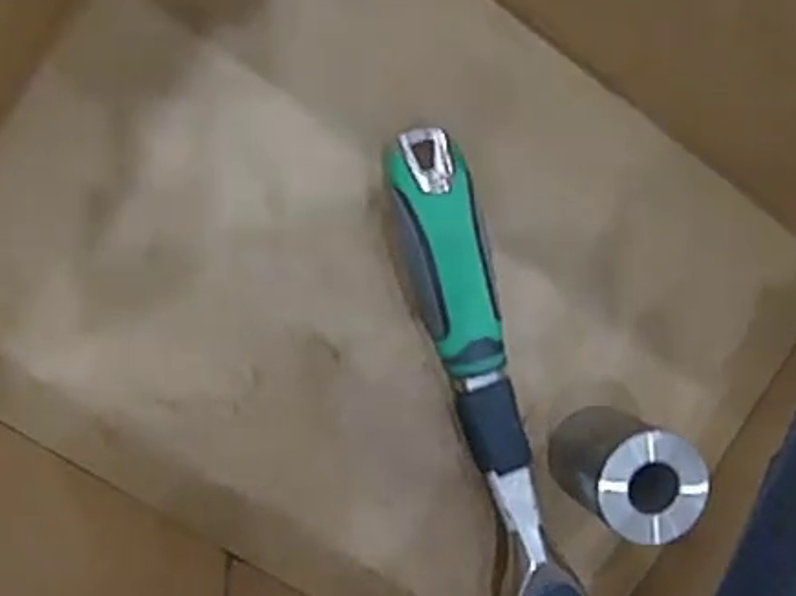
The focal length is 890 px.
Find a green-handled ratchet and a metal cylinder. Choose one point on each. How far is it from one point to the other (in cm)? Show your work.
Green-handled ratchet: at (440, 233), depth ≈ 29.5 cm
Metal cylinder: at (619, 468), depth ≈ 29.0 cm
Gap in the image plane ≈ 9.7 cm
Depth gap = 29.5 − 29.0 = 0.5 cm
Straight-line distance = √(gap in the image plane² + depth gap²) = √(9.7² + 0.5²) = 9.7 cm
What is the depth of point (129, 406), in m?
0.303
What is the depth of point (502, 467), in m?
0.312
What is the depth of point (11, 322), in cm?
29.3
